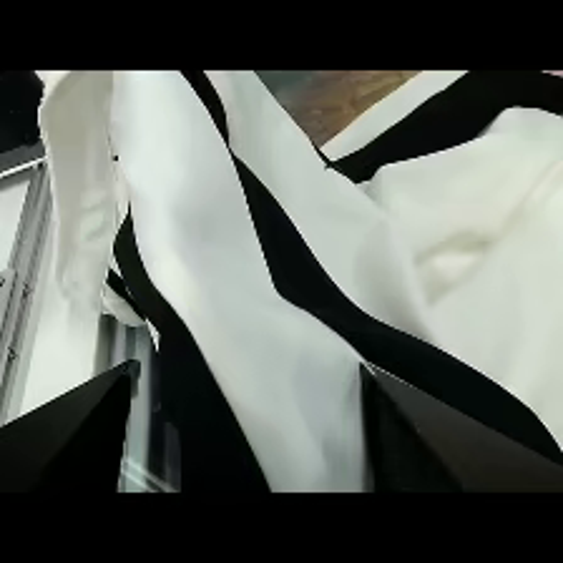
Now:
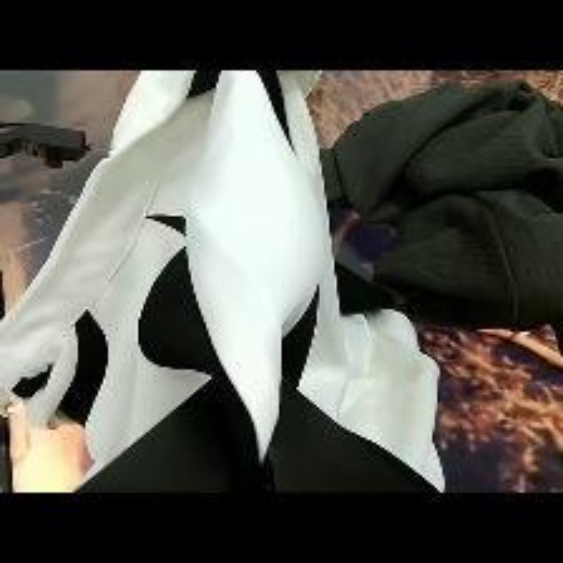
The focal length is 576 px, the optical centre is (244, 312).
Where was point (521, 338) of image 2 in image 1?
out of view
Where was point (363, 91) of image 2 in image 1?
out of view
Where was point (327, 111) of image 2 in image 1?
out of view
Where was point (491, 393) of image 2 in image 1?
out of view
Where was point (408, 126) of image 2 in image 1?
out of view
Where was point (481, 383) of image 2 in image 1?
out of view
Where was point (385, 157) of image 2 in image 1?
out of view
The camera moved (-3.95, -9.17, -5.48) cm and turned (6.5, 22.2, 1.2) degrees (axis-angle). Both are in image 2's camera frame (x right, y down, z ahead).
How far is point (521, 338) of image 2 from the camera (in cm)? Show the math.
Same point in image 1: out of view, so can't triangulate
Estimated depth: about 50.9 cm
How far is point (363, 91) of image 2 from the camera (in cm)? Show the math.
Same point in image 1: out of view, so can't triangulate
Estimated depth: about 82.7 cm
